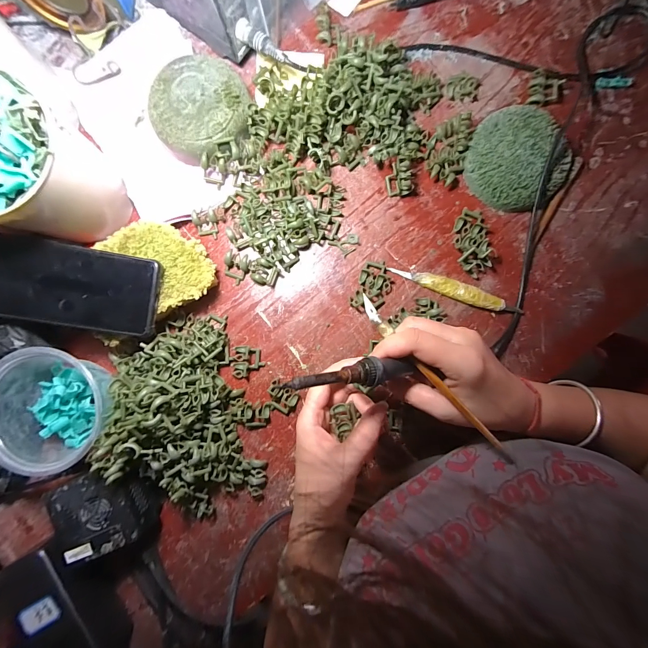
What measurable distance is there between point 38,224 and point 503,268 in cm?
47.3

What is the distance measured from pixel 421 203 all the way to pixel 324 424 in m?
0.261

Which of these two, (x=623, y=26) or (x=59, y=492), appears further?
(x=623, y=26)

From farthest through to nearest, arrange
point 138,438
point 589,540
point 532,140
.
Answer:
1. point 532,140
2. point 138,438
3. point 589,540

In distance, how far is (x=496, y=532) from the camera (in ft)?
0.730

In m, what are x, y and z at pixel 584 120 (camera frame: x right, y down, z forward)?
(0.295, -0.230, 0.360)

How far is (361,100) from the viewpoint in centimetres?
33.1

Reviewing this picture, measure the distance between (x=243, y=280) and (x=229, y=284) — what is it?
17 mm

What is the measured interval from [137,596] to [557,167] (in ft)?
2.128

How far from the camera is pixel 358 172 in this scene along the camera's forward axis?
1.177 feet

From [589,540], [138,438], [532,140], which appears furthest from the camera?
[532,140]

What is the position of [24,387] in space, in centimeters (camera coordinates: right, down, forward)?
(-31.7, 6.7, 33.7)

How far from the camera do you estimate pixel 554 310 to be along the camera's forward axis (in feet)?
1.155

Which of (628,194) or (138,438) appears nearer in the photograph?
(138,438)

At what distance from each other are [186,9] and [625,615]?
0.583 meters

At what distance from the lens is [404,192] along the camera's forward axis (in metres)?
0.346

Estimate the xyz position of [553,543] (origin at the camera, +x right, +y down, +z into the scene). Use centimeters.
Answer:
(14.7, 14.1, 20.4)

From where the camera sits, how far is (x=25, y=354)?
302 mm

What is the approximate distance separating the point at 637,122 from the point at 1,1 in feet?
2.319

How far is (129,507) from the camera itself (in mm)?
308

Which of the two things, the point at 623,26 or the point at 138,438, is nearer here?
the point at 138,438

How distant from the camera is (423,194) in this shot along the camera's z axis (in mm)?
358

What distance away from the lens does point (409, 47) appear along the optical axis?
35.7cm
